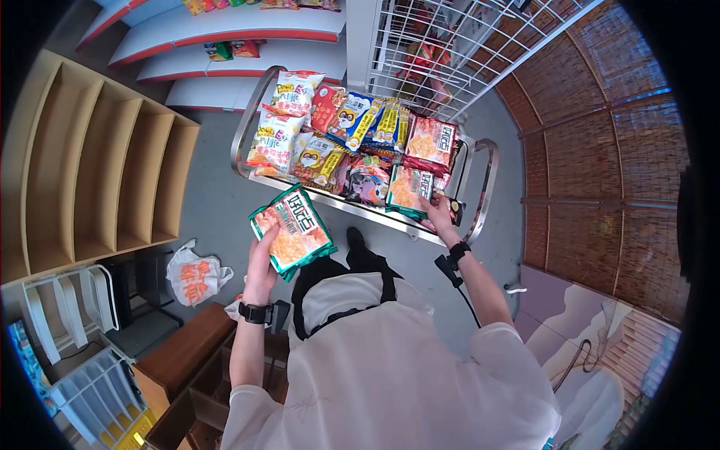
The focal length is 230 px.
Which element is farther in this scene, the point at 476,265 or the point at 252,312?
the point at 476,265

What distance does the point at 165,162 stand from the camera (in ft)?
3.66

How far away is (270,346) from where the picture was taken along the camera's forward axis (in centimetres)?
88.2

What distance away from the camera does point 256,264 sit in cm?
39.4

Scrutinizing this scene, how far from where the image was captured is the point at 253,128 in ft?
1.93

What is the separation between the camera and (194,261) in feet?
5.00

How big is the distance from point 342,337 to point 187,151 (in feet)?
5.34

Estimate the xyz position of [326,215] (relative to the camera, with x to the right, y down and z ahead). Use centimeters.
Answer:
(-11.7, -6.0, 140.9)

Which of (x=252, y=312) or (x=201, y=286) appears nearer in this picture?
(x=252, y=312)

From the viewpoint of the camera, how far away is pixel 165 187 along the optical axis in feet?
3.90

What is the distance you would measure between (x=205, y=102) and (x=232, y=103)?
0.899ft

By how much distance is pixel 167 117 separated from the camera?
97.5 cm

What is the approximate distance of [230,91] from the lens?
1.16 metres

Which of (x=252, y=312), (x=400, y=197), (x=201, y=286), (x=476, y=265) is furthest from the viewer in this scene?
(x=201, y=286)

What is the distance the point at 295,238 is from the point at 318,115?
0.38 metres

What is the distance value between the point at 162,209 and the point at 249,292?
1.38 metres

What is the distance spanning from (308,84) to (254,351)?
65.4 centimetres

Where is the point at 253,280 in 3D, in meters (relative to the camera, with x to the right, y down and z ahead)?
(-0.170, 0.102, 0.393)

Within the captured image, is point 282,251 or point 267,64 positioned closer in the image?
point 282,251

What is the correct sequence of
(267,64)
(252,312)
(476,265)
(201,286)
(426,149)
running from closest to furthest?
(252,312) → (476,265) → (426,149) → (267,64) → (201,286)

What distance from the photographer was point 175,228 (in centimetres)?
138.8

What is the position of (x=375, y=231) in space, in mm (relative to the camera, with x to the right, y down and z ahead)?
(187, 40, 1406)

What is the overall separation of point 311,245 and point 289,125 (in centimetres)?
33.1
